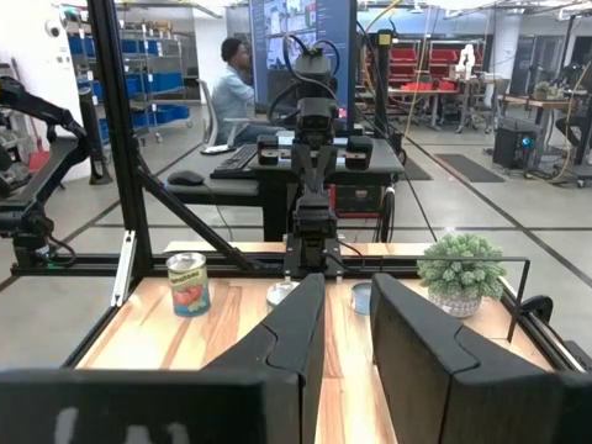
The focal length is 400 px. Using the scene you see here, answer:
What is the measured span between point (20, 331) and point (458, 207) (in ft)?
11.290

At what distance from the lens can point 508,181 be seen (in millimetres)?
4428

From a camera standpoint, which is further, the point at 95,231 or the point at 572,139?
the point at 572,139

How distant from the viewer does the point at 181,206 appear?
82.3cm

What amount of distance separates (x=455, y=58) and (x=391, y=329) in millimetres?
5364

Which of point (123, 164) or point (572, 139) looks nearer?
point (123, 164)

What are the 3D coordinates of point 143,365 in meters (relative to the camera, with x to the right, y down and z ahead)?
(-0.232, 0.219, 0.614)

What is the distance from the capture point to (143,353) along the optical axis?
0.642 m

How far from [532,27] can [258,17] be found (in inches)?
168.64

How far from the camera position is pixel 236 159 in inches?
55.91

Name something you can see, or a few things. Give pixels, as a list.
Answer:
- person [234,84]

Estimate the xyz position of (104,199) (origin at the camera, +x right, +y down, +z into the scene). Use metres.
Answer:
(-1.835, -0.218, 3.891)

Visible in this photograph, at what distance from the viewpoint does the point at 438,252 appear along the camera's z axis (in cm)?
69.1

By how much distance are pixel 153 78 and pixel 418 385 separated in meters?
5.285

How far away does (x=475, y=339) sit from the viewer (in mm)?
67

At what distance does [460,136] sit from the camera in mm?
5097

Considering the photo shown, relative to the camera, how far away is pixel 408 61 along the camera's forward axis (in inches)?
185.75
